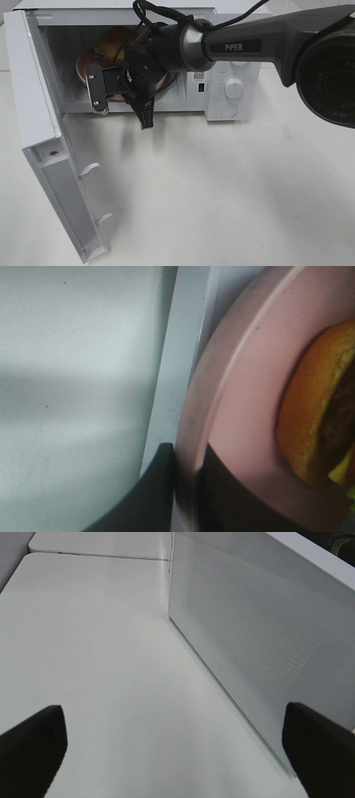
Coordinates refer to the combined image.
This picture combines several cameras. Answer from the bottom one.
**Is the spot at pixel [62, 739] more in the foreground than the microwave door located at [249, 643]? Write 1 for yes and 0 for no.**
1

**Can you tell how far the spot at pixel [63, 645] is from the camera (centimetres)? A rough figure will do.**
Maybe 48 centimetres.

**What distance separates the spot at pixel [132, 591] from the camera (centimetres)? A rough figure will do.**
It's 59 centimetres away.

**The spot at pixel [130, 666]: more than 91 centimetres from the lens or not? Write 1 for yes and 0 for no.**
0

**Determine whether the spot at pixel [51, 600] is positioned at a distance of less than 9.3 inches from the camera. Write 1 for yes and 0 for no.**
0

